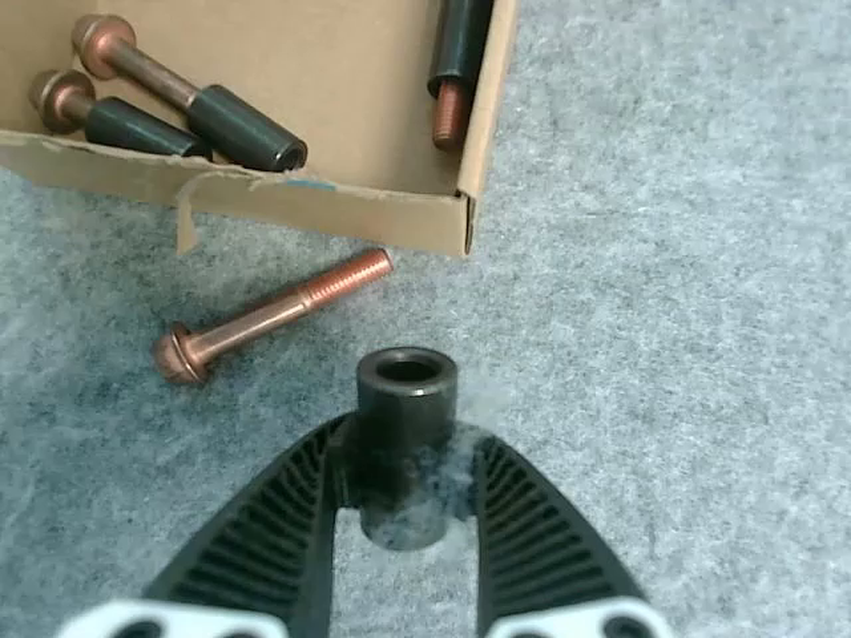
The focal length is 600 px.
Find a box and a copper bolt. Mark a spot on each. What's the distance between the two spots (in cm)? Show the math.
Box: at (335, 69), depth ~ 20.5 cm
Copper bolt: at (184, 352), depth ~ 17.4 cm
Difference across the image ~ 10.2 cm
Depth difference = 20.5 - 17.4 = 3.1 cm
Straight-line distance = sqrt(difference across the image**2 + depth difference**2) = sqrt(10.2**2 + 3.1**2) = 10.7 cm
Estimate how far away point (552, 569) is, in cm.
8.7
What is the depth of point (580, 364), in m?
0.185
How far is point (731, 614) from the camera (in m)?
0.170
